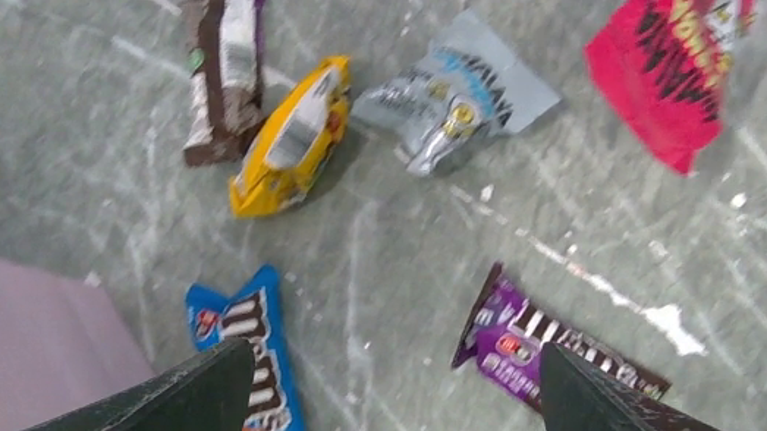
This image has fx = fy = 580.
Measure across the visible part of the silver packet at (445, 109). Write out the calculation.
True size: about 8.9 cm
Edge pixels: (401, 145), (514, 54)
Apparent size = sqrt((514 - 401)^2 + (145 - 54)^2) = 145 px
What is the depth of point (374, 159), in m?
0.356
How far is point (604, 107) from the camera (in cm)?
34.2
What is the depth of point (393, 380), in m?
0.333
